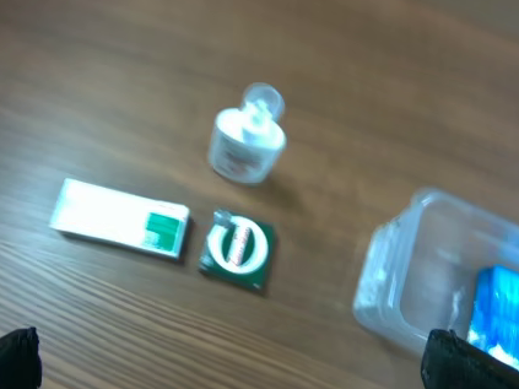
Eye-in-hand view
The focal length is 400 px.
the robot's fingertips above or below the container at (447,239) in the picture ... below
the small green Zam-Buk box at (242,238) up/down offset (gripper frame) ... 12.8 centimeters down
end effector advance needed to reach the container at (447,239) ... 32.1 centimeters
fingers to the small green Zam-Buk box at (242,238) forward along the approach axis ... 26.9 centimeters
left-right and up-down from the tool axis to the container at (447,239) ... 24.4 centimeters to the right / 16.0 centimeters down
